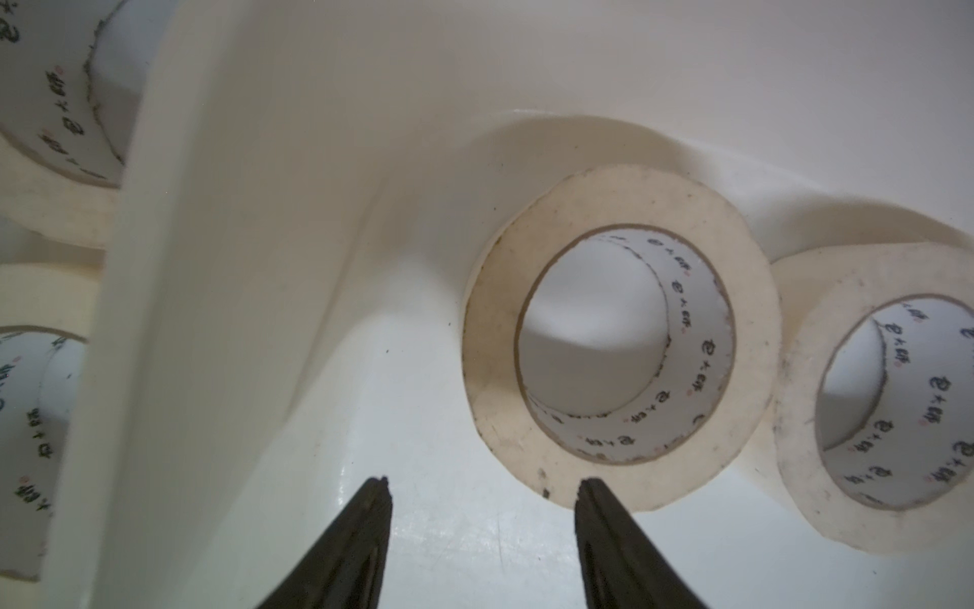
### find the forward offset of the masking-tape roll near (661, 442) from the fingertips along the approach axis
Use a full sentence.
Counting only the direction the gripper points, the masking-tape roll near (661, 442) is ahead of the jaw tips by 1.2 in.

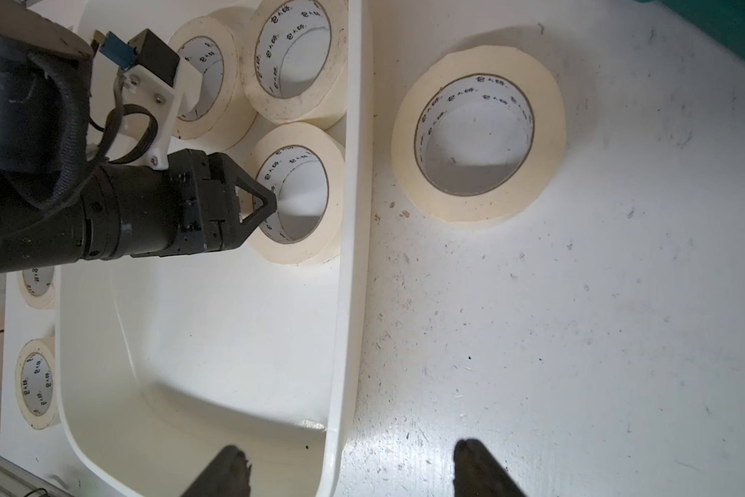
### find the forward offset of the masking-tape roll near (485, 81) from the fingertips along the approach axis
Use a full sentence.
Counting only the direction the gripper points, the masking-tape roll near (485, 81) is ahead of the jaw tips by 8.4 in.

